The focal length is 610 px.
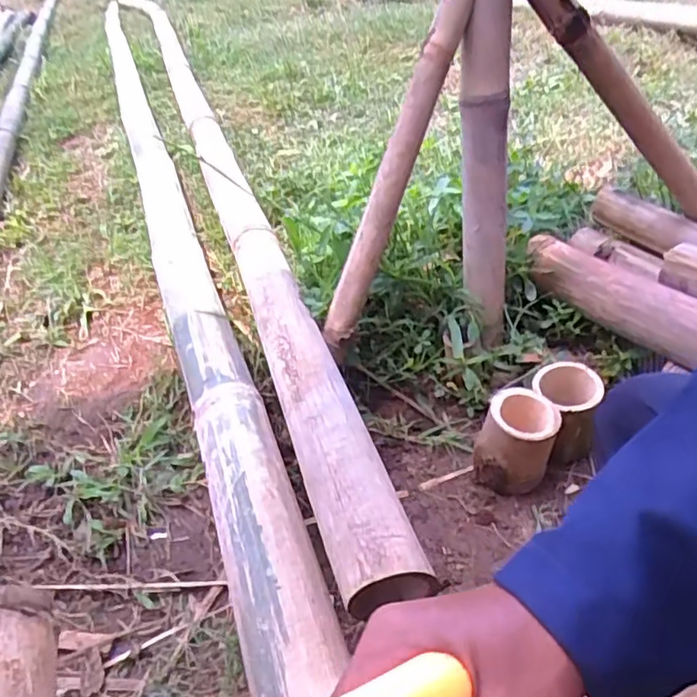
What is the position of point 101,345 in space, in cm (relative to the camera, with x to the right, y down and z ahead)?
(-37.6, -0.4, 92.6)

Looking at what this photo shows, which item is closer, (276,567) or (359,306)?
(276,567)

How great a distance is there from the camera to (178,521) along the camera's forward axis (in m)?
0.727

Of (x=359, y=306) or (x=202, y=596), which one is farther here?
(x=359, y=306)

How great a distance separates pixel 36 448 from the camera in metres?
0.796

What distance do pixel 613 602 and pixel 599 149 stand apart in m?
1.229

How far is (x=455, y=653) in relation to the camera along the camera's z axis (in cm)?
24.0

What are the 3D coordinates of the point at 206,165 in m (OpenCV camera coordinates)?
(-0.305, -0.392, 1.308)

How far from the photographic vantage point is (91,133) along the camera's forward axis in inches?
66.01

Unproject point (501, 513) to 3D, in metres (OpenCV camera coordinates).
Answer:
(0.177, 0.191, 0.705)

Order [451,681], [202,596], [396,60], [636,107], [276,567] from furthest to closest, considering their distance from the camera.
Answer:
1. [396,60]
2. [636,107]
3. [202,596]
4. [276,567]
5. [451,681]

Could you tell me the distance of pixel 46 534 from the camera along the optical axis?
27.41 inches

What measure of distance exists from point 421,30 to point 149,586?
1.974 m

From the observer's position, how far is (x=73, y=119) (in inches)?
70.88

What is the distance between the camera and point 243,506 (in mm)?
563

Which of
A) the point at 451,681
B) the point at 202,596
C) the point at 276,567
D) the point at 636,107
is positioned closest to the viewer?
the point at 451,681

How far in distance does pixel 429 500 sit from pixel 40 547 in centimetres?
45.2

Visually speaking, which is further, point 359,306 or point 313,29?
point 313,29

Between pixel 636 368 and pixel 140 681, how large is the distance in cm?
68.7

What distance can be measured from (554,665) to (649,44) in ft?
6.326

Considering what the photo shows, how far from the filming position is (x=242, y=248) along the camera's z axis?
87.8cm

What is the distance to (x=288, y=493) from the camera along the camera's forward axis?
23.30 inches

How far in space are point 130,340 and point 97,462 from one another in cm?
21.9
